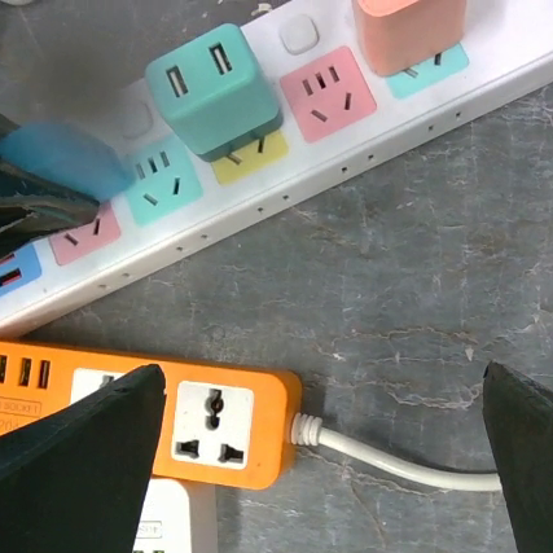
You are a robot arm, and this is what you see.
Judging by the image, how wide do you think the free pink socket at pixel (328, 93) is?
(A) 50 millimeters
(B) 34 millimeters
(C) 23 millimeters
(B) 34 millimeters
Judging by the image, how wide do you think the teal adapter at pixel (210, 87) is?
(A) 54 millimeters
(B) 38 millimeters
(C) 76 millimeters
(B) 38 millimeters
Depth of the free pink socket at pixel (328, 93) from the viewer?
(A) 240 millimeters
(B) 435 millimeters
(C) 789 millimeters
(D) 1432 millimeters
(A) 240 millimeters
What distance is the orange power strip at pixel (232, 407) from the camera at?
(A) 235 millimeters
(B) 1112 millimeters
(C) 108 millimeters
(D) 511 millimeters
(A) 235 millimeters
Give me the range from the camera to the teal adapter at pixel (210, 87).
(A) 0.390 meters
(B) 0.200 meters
(B) 0.200 meters
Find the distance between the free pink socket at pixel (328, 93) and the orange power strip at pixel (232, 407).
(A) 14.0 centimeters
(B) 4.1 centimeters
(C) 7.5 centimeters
(A) 14.0 centimeters
